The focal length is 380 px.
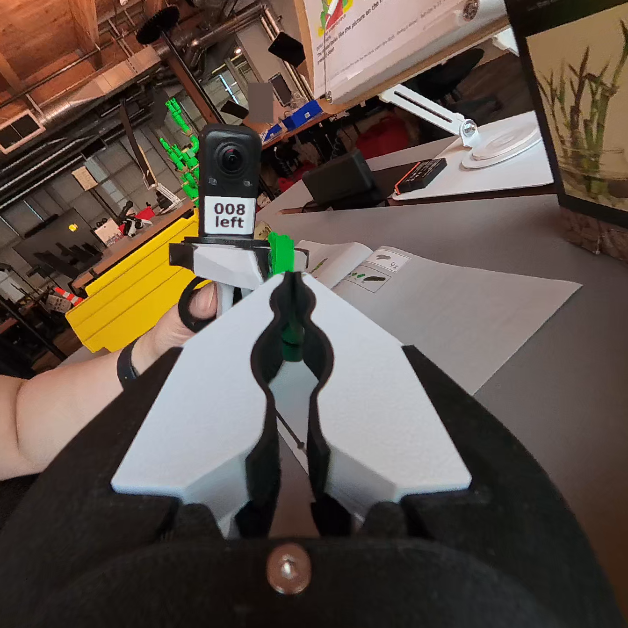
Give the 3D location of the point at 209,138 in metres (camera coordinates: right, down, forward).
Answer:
(-0.076, -0.125, 0.260)

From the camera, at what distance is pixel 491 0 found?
0.757ft

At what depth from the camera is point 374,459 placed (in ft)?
0.228

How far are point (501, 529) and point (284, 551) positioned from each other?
1.34 inches

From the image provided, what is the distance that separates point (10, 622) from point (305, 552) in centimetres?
3.9

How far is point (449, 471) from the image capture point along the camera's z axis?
0.224 ft

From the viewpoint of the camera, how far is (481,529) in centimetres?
6.0

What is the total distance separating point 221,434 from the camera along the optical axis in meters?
0.073

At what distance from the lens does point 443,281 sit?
0.279 m

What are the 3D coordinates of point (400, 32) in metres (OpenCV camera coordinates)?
(0.068, -0.231, 0.307)

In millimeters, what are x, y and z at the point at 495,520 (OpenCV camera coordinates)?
(28, 32, 61)

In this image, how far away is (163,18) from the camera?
2.795 metres

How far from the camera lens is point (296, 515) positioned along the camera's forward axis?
191 millimetres

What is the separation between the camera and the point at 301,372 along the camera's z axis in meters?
0.282
